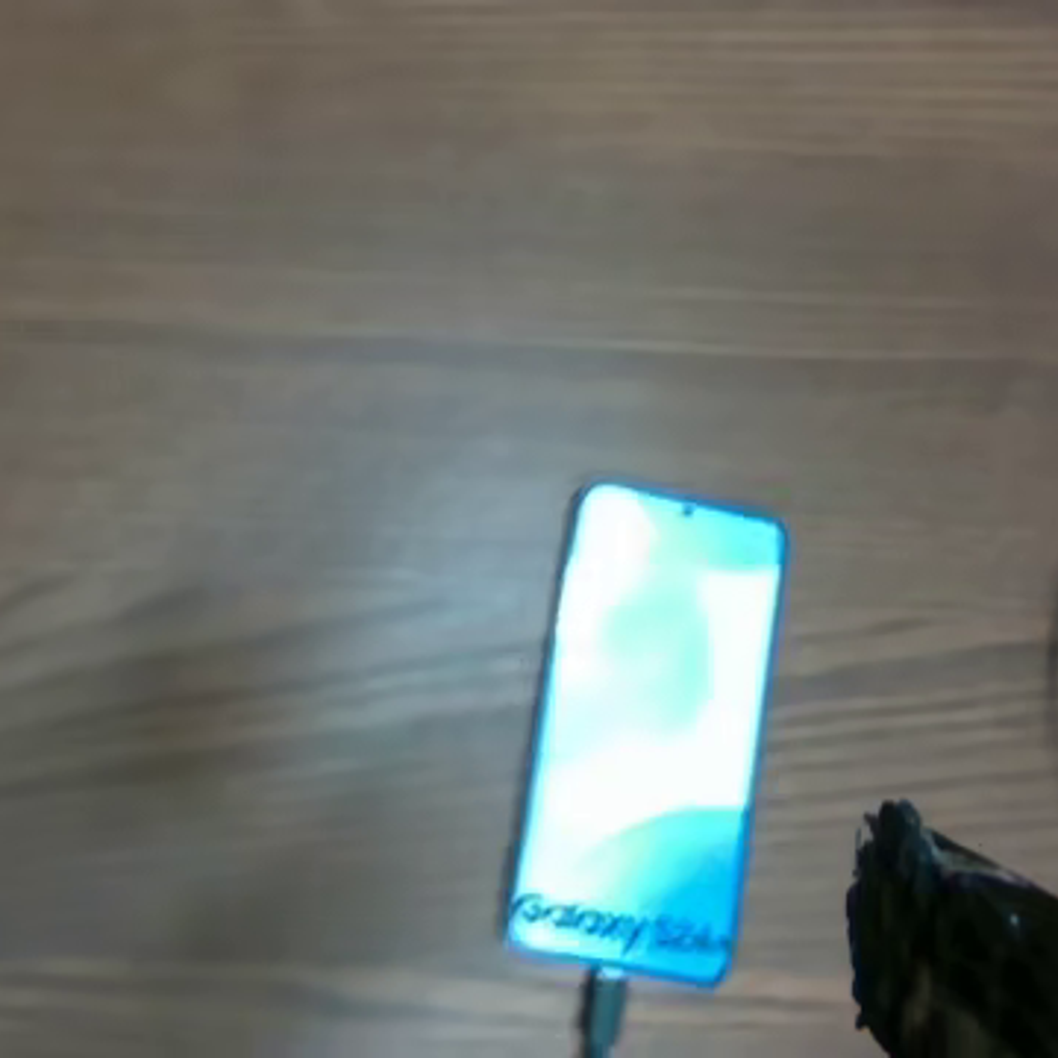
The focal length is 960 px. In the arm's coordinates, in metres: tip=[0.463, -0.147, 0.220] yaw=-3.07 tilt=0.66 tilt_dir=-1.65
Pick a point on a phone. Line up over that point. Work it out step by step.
Phone: at (659, 659)
Spot straight below the gripper: (332, 765)
Offset right in the image ≈ 0.110 m
Offset up in the image ≈ 0.036 m
Image right, in the arm's axes = (cos(yaw), sin(yaw)) = (cos(-3.07), sin(-3.07)) = (-0.997, -0.072)
Image up, in the arm's axes = (-sin(yaw), cos(yaw)) = (0.072, -0.997)
Move = offset right * image right + offset up * image up = 0.110 * (-0.997, -0.072) + 0.036 * (0.072, -0.997) = (-0.107, -0.044) m
Goal = tip + move = (0.463, -0.147) + (-0.107, -0.044) = (0.356, -0.191) m
Length of the move = sqrt((-0.107)^2 + (-0.044)^2) = 0.116 m
Lined up before the move (within 0.02 m)? 0.116 >= 0.02, so no
